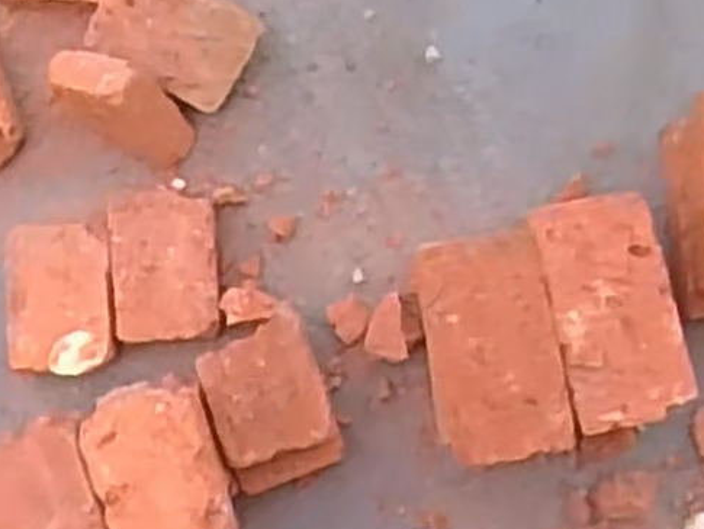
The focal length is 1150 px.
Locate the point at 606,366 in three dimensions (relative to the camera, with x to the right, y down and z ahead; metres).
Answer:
(0.219, 0.088, 1.017)

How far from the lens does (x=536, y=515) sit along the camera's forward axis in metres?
1.141

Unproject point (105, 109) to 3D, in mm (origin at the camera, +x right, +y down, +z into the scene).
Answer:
(-235, -147, 1085)

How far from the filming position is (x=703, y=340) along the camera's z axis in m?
1.145

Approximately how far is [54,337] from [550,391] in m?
0.473

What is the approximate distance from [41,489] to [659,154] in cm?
66.6

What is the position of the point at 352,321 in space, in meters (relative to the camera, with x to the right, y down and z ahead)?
(0.000, 0.057, 1.156)

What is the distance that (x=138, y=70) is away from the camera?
43.11 inches

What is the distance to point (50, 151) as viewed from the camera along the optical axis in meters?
1.178

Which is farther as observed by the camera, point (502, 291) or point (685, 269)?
point (685, 269)

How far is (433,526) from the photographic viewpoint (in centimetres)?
114.6

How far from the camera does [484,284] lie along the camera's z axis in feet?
3.346

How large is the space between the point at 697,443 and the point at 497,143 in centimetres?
34.9

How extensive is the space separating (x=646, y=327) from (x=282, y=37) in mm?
477

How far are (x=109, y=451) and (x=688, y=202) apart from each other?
23.00 inches

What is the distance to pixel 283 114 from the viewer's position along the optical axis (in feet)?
3.873

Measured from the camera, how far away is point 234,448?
1063 mm

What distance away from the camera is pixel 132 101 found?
108.9cm

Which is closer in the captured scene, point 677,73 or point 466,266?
point 466,266

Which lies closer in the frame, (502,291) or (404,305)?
(502,291)

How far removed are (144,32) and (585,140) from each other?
1.471 ft
